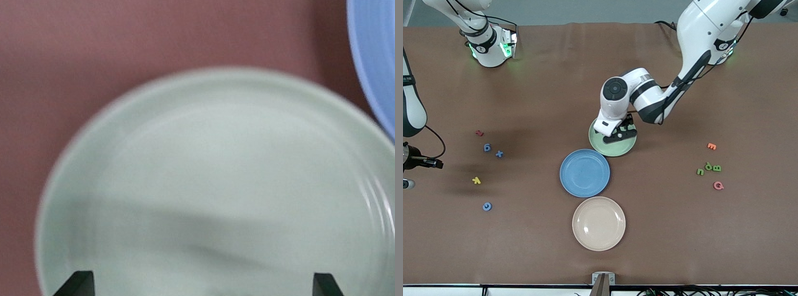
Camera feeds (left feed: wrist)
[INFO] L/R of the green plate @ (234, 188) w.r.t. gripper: Right.
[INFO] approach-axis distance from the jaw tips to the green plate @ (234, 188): 4cm.
